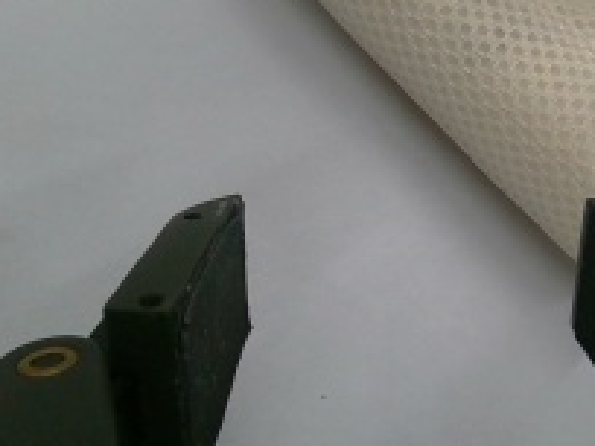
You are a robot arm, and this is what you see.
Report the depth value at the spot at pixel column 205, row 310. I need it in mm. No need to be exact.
82
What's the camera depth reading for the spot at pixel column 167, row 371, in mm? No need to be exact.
74
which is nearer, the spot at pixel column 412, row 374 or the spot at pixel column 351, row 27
spot at pixel column 412, row 374
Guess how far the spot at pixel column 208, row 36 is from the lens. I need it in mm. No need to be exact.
185
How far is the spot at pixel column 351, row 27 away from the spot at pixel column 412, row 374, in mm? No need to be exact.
103
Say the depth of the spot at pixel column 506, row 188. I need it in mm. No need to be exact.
184
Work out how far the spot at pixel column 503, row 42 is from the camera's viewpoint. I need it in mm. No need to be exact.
172
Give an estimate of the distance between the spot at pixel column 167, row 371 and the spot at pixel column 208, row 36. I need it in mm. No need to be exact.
131
